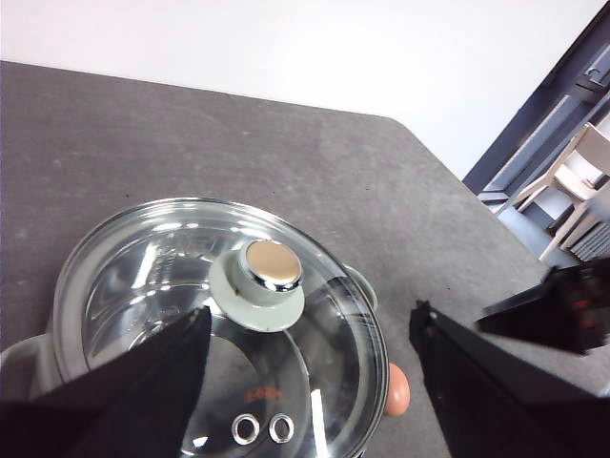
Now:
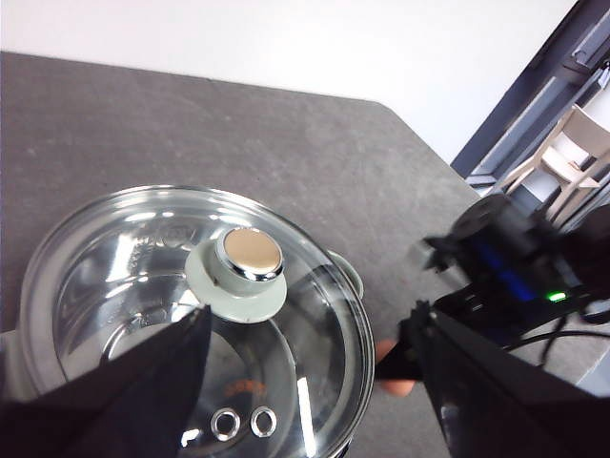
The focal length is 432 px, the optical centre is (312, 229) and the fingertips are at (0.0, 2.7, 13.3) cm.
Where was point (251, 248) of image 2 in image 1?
[272, 259]
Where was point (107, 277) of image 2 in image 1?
[131, 284]
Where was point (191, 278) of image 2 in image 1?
[213, 287]
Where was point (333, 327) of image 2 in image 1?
[347, 340]
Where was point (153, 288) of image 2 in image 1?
[175, 297]
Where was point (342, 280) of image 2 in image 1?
[357, 293]
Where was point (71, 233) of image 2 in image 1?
[99, 242]
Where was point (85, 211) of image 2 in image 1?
[113, 221]
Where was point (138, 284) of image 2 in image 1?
[160, 292]
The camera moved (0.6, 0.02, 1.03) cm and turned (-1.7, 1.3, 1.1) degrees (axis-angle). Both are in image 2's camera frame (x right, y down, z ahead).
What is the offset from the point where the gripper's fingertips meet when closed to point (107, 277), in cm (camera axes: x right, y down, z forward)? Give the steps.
In image 1: (131, 284)
Lens distortion: small
Corrected for the turn = (131, 284) rotated by (1.7, -1.3, -1.1) degrees = (121, 275)
Shift in x = 121 - 107 = 14 px
Pixels from centre = 121 - 312 = -191 px
Depth = (focal length × move right - pixels from centre × move ahead) / shift = (432 × 0.6 - (-191) × 1.03) / 14 = (259.2 - (-196.73)) / 14 = 455.93 / 14 = 32.6 cm
Right of the camera = (x - centre x) × depth / focal length = (107 - 312) × 32.6 / 432 = -15.5 cm
Down from the camera = (y - centre y) × depth / focal length = (277 - 229) × 32.6 / 432 = 3.6 cm
From the fingertips = (right, down, depth) - fingertips = (-15.5, 3.6, 32.6) - (0.0, 2.7, 13.3) = (-15.5, 0.9, 19.3) cm
Would the fingertips close on that exact spot? no
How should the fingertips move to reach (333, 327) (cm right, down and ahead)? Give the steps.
In image 1: (347, 340)
Lens distortion: small
Corrected for the turn = (347, 340) rotated by (1.7, -1.3, -1.1) degrees = (339, 326)
Shift in x = 339 - 333 = 6 px, too small to triangulate
Depth ≈ 36.9 cm
Right of the camera = (x - centre x) × depth / focal length = (333 - 312) × 36.9 / 432 = 1.8 cm
Down from the camera = (y - centre y) × depth / focal length = (327 - 229) × 36.9 / 432 = 8.4 cm
From the fingertips = (right, down, depth) - fingertips = (1.8, 8.4, 36.9) - (0.0, 2.7, 13.3) = (1.8, 5.7, 23.6) cm
Would the fingertips close on that exact spot? no
